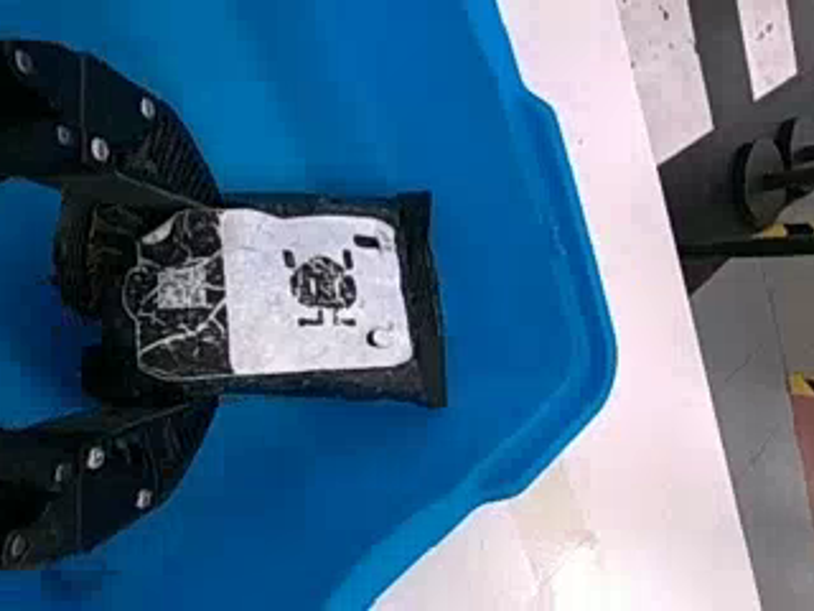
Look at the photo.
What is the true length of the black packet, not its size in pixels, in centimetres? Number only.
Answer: 12.6
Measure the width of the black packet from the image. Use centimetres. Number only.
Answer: 6.6
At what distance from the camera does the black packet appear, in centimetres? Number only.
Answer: 17.7
